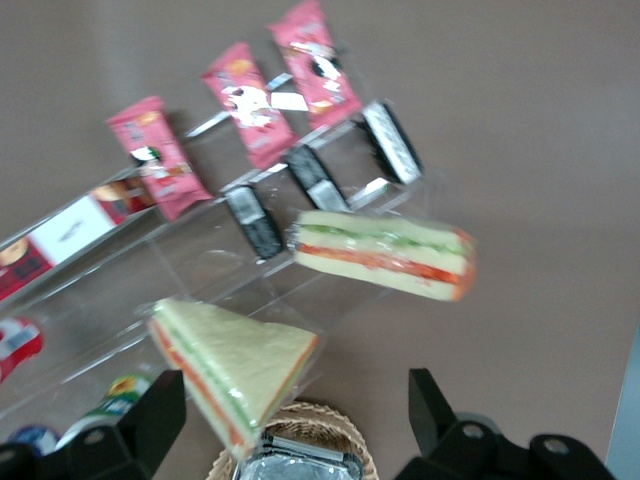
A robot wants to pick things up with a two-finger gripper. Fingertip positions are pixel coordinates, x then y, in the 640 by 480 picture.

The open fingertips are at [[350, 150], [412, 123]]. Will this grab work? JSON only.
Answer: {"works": true}

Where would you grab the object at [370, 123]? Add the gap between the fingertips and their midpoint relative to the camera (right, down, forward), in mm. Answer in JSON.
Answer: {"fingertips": [[351, 144], [418, 145]], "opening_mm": 66, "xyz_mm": [59, -92, 373]}

